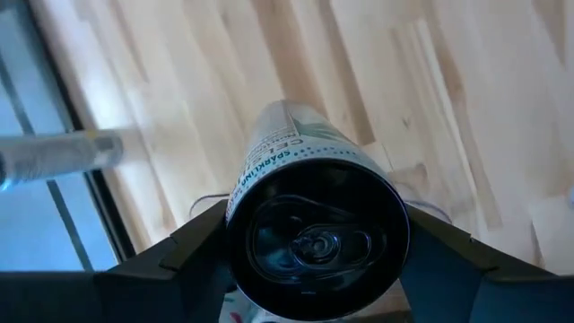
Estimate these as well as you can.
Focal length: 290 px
Prompt: My fingers vs the soda can at 314,225: how far apart, left to right? A rough figure will do.
Response: Left by 3 mm

